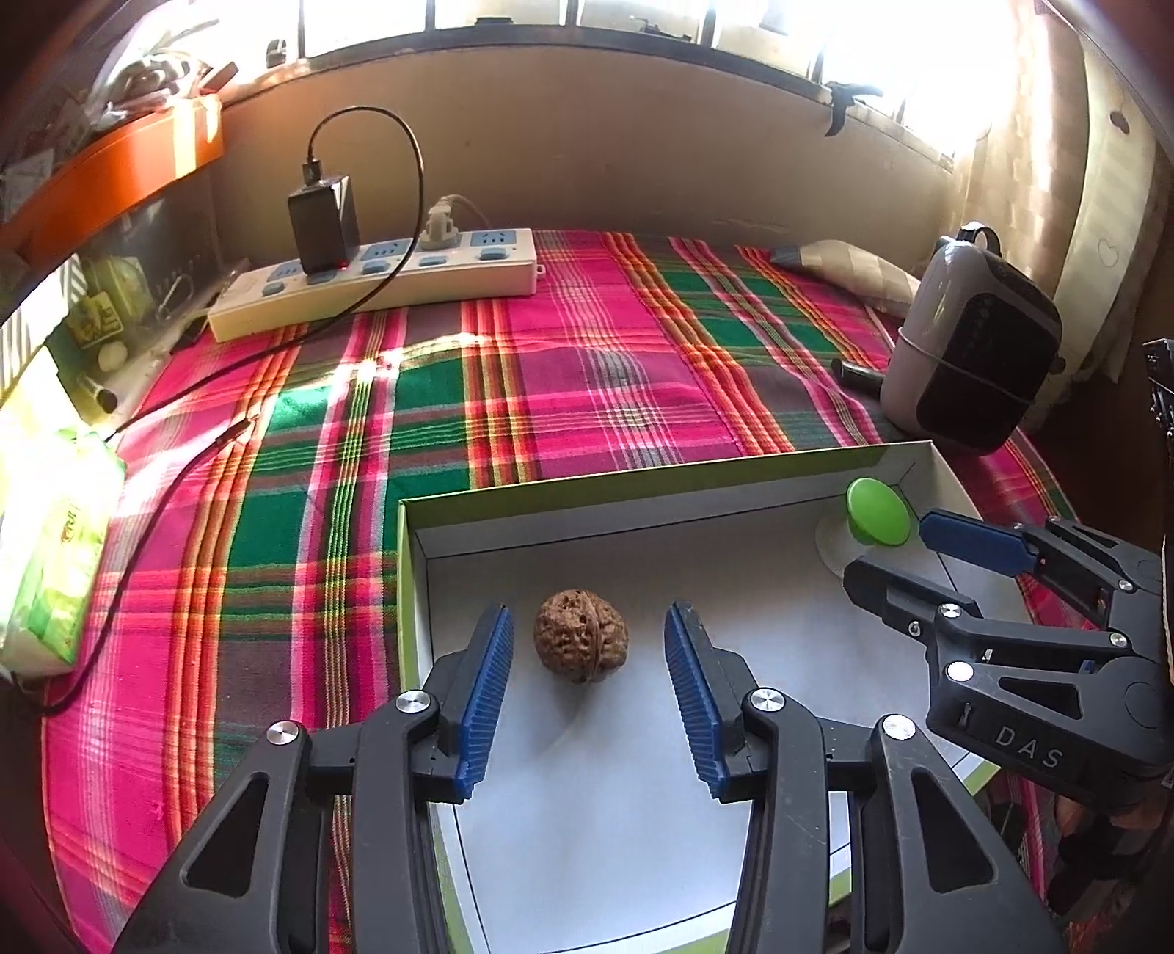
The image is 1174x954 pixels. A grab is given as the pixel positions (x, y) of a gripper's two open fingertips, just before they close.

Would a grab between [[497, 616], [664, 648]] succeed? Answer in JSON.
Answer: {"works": true}

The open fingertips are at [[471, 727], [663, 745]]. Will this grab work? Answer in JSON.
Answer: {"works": false, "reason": "misses"}

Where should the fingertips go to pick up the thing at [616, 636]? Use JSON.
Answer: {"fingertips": [[502, 627], [655, 660]]}

